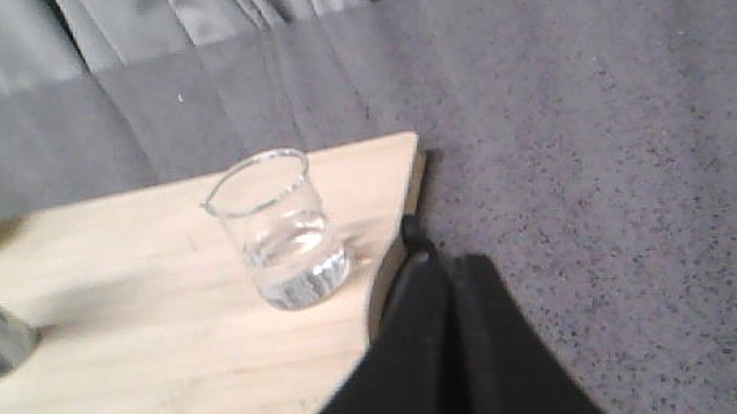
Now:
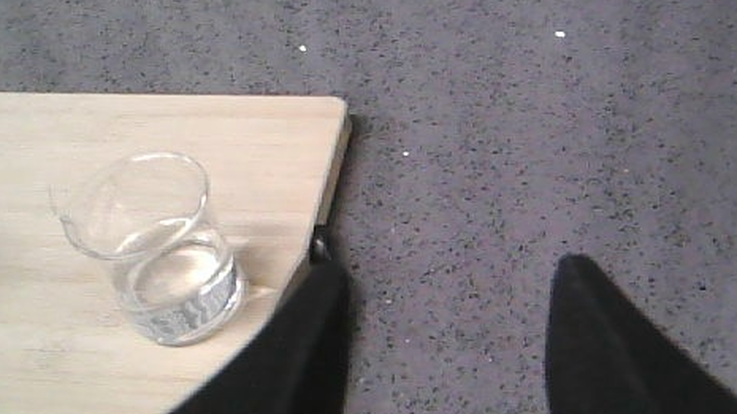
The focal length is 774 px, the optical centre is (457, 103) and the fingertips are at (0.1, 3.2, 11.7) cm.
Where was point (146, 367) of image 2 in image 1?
[280, 326]
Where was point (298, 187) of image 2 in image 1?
[386, 193]
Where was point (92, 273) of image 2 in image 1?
[230, 280]
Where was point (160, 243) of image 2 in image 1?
[284, 230]
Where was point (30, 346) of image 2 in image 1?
[185, 333]
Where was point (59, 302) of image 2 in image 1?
[204, 302]
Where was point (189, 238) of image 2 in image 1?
[305, 226]
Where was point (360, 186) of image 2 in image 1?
[439, 192]
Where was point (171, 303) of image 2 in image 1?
[299, 272]
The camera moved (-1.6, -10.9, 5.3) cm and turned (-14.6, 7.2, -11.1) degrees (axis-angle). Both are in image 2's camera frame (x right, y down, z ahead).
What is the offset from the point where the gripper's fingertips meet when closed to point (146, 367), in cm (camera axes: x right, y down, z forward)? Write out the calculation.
Match in image 1: (280, 326)
Lens distortion: small
Corrected for the turn = (280, 326) rotated by (14.6, -7.2, 11.1) degrees = (161, 81)
Shift in y = 81 - 367 = -286 px
Pixels from centre = 81 - 103 = -22 px
Depth = (focal length · move down - pixels from centre · move ahead) / shift = (774 · (-10.9) - (-22) · 5.3) / (-286) = (-8436.6 - (-116.6)) / (-286) = -8320 / (-286) = 29.1 cm
Right of the camera ≈ -11.6 cm
Down from the camera ≈ 9.8 cm
Offset = (right, down, depth) - fingertips = (-11.6, 9.8, 29.1) - (0.1, 3.2, 11.7) = (-11.7, 6.6, 17.4) cm
Would the fingertips close on that exact spot? no
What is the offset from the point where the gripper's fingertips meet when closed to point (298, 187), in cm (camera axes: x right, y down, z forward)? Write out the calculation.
Match in image 1: (386, 193)
Lens distortion: small
Corrected for the turn = (386, 193) rotated by (14.6, -7.2, 11.1) degrees = (289, -30)
Shift in y = -30 - 187 = -217 px
Pixels from centre = -30 - 103 = -133 px
Depth = (focal length · move down - pixels from centre · move ahead) / shift = (774 · (-10.9) - (-133) · 5.3) / (-217) = (-8436.6 - (-704.9)) / (-217) = -7731.7 / (-217) = 35.6 cm
Right of the camera = (x - centre x) · depth / focal length = (298 - 457) · 35.6 / 774 = -7.3 cm
Down from the camera = (y - centre y) · depth / focal length = (187 - 103) · 35.6 / 774 = 3.9 cm
Offset = (right, down, depth) - fingertips = (-7.3, 3.9, 35.6) - (0.1, 3.2, 11.7) = (-7.4, 0.7, 23.9) cm
Would the fingertips close on that exact spot? no
